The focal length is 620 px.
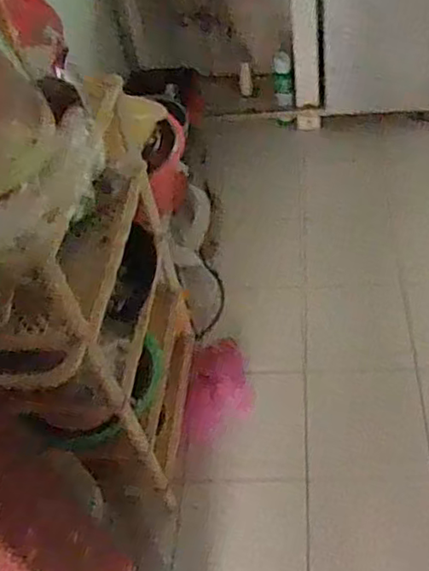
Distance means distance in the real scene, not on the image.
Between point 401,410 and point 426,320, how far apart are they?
0.362 meters

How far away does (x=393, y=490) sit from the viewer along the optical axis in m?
1.368

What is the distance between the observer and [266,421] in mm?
1528

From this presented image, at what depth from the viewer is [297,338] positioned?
1682 millimetres

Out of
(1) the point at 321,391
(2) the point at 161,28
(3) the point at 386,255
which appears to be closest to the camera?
(1) the point at 321,391

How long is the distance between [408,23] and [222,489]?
59.83 inches

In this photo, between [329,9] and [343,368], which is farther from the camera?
[329,9]

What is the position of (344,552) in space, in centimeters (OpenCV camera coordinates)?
(28.9, 58.1, 134.0)

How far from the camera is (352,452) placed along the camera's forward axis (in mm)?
1428

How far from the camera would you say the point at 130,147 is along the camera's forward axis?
116.3cm

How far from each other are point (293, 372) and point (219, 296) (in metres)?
0.333

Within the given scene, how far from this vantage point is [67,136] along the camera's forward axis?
3.223 ft

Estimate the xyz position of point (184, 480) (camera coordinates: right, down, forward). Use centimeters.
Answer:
(-6.1, 45.5, 148.3)

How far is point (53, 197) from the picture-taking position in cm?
88.3

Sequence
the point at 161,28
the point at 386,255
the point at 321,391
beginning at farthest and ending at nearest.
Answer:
the point at 161,28, the point at 386,255, the point at 321,391

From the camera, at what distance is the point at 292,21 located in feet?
6.620

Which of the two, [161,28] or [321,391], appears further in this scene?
[161,28]

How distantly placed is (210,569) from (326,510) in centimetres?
28.6

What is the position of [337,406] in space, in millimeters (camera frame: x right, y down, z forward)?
(306, 297, 1498)

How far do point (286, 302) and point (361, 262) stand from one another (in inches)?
11.15

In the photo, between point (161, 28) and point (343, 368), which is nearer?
point (343, 368)

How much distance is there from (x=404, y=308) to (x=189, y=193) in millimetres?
678

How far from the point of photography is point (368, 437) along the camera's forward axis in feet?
4.706
